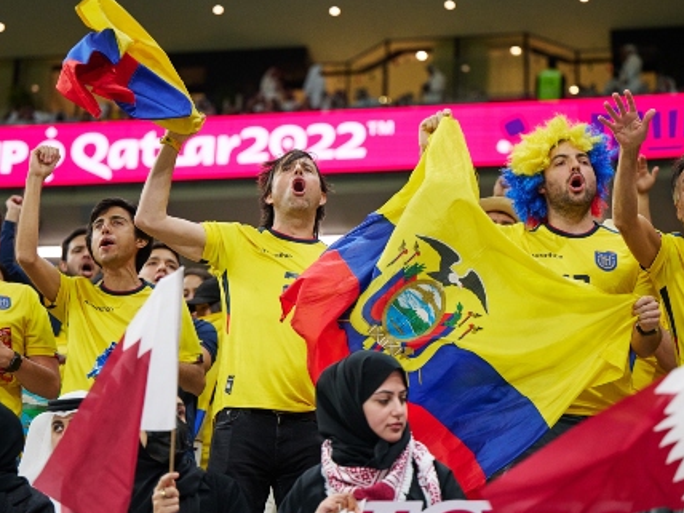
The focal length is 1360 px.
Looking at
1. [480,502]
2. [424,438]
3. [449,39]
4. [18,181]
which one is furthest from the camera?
[449,39]

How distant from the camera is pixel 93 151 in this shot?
1546cm

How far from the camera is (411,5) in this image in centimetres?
1922

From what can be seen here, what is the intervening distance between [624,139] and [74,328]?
244 cm

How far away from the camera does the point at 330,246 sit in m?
5.33

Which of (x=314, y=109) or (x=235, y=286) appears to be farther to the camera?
(x=314, y=109)

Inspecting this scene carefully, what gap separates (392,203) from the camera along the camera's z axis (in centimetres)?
550

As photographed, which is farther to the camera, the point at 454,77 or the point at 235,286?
the point at 454,77

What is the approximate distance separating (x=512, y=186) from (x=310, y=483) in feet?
6.69

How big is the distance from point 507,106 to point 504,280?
9.83m

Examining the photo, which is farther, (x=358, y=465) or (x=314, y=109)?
(x=314, y=109)

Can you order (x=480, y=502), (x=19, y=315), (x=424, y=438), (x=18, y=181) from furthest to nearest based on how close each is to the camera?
(x=18, y=181) > (x=19, y=315) > (x=424, y=438) > (x=480, y=502)

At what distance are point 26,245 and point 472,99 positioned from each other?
10.2m

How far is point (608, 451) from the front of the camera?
340 cm

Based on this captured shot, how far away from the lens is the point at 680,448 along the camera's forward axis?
3.30 meters

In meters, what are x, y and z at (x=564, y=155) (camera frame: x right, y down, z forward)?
(0.92, -0.41, 5.59)

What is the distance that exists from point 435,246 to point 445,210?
15 cm

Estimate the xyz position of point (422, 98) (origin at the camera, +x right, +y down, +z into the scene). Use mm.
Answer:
(961, -1882, 16181)

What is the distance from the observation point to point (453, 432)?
502 cm

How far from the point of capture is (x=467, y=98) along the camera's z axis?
51.4 ft

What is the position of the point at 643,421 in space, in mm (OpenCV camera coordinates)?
(748, 408, 3366)

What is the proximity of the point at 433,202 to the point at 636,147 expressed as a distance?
0.80 meters

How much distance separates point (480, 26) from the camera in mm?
19514
